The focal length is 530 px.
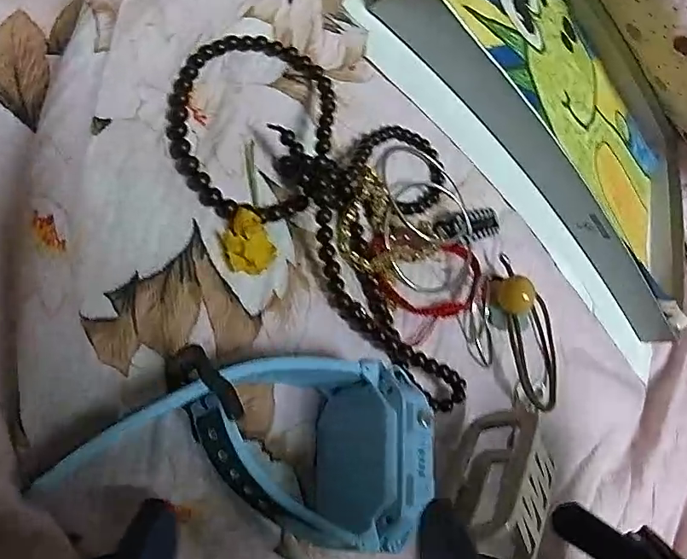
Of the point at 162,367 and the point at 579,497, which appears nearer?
the point at 162,367

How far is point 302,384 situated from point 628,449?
0.307 metres

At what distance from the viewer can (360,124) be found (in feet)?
0.662

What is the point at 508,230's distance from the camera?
263mm

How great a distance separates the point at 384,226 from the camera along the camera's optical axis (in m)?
0.198

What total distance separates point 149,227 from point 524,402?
0.626 ft

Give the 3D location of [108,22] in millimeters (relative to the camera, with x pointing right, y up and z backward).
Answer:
(-56, 68, -112)

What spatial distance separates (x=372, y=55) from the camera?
21.8 cm

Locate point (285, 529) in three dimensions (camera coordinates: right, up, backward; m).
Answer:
(-0.015, -0.069, -0.134)

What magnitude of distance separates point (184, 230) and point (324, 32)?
11.1 centimetres

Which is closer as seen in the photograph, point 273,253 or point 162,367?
point 162,367

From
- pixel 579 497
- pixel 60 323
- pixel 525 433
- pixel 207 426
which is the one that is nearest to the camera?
pixel 60 323

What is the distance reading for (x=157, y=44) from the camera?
14.6 centimetres

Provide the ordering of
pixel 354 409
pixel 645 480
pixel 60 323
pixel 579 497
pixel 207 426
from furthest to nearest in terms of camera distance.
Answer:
pixel 645 480
pixel 579 497
pixel 354 409
pixel 207 426
pixel 60 323

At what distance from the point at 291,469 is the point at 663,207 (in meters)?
0.464

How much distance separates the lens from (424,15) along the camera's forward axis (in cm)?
21.9

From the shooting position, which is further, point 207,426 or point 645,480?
point 645,480

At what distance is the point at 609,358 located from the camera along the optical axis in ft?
1.089

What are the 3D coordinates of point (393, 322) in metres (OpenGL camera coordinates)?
(0.018, -0.015, -0.187)

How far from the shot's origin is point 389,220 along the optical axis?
0.200 meters

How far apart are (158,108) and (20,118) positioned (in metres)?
0.043

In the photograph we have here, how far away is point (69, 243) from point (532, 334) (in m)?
0.225

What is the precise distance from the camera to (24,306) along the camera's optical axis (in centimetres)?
9.7
